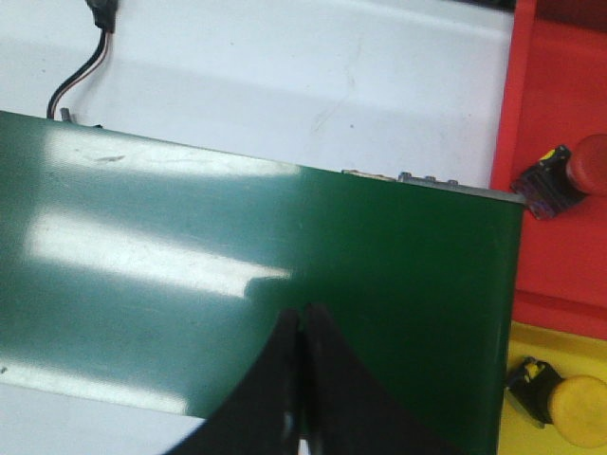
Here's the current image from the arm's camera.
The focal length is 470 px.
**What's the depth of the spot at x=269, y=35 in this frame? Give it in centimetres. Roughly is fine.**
Its depth is about 36 cm.

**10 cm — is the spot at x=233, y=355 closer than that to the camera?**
no

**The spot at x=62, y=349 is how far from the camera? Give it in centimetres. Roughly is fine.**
25 cm or so.

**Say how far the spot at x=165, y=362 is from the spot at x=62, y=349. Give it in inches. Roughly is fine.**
The distance is about 2 in.

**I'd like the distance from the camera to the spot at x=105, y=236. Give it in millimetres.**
261 mm from the camera.

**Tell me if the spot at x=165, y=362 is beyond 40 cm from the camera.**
no

